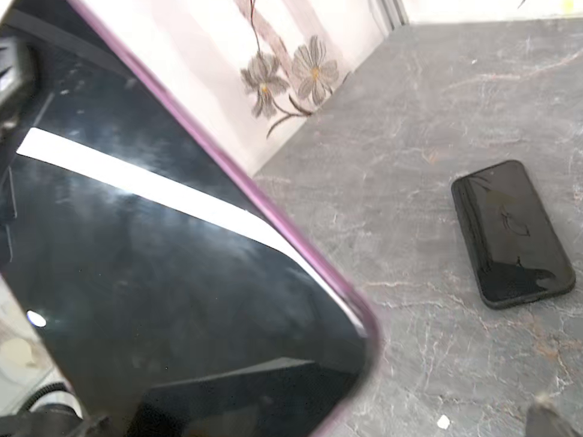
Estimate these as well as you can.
With the surface at (x=260, y=289) as zero, what's the depth of the surface at (x=105, y=119) (cm)? Answer: 2.1
With the surface at (x=46, y=101) as zero, what's the depth of the surface at (x=471, y=382) (cm)? Answer: 19.5
With the surface at (x=216, y=421) as zero, what's the depth of the surface at (x=361, y=139) (cm)? Answer: 50.0
What's the camera depth reading for the surface at (x=388, y=433) (cm)? Answer: 32.5
If you measured straight from the surface at (x=471, y=382) to the surface at (x=361, y=139) with a ruler, what would you get (cm)? Answer: 36.2
